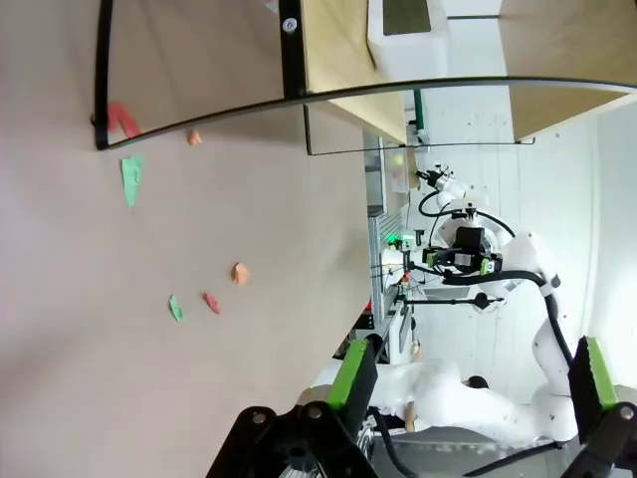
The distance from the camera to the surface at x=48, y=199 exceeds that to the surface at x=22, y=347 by 4.0 cm.
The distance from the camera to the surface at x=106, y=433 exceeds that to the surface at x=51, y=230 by 4.2 cm.
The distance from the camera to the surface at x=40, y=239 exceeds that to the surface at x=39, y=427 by 3.2 cm.
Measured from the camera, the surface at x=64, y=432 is 21.1 cm away.
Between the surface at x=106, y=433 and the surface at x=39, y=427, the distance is 9.8 cm.
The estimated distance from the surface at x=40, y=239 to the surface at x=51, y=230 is 1.6 cm.
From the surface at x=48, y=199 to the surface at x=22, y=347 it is 11.7 cm.
